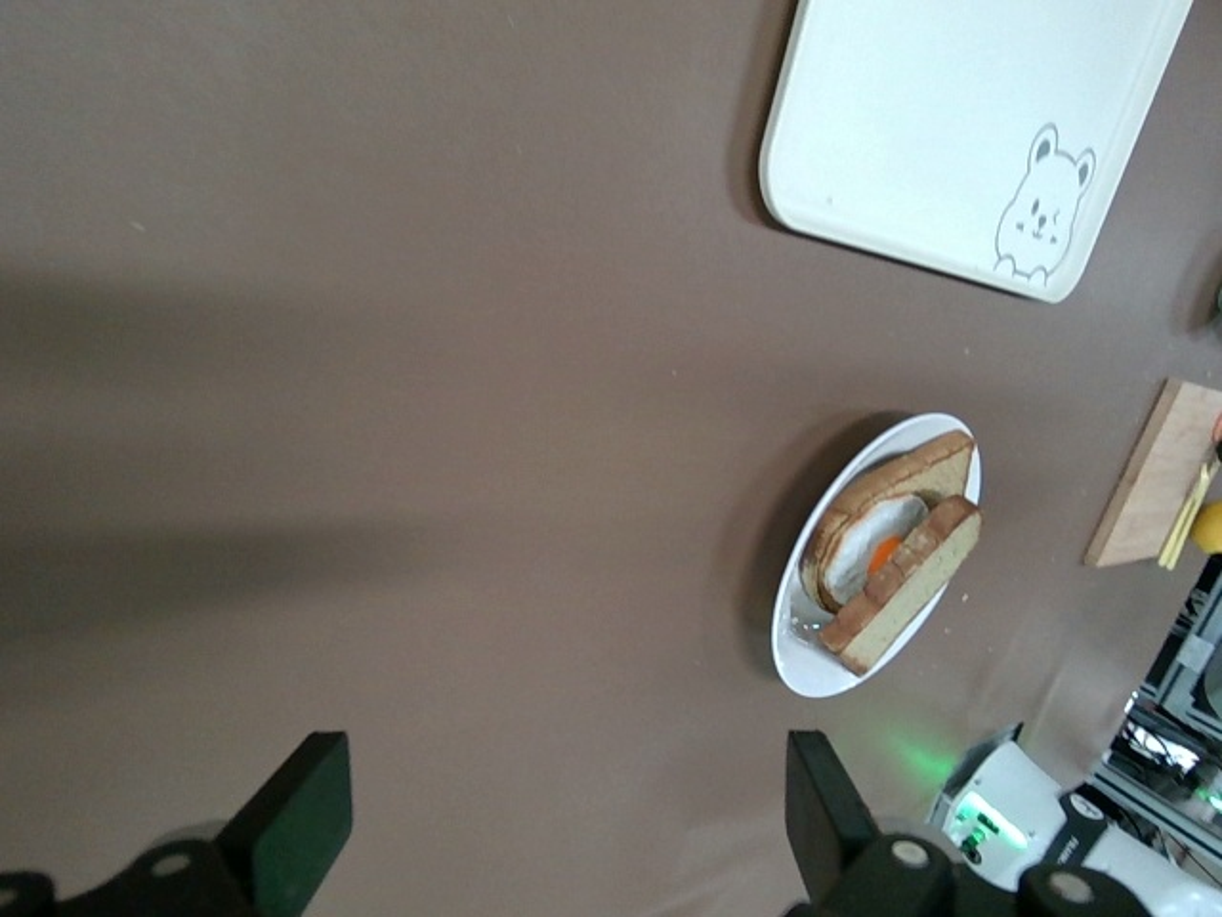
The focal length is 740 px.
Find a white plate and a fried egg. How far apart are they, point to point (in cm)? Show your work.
White plate: at (812, 673), depth ≈ 52.7 cm
Fried egg: at (867, 539), depth ≈ 48.0 cm
Difference across the image ≈ 10.3 cm
Depth difference = 52.7 − 48.0 = 4.7 cm
Total distance = √(difference across the image² + depth difference²) = √(10.3² + 4.7²) = 11.3 cm
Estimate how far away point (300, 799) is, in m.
0.127
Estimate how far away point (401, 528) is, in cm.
31.8
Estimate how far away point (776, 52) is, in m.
0.342
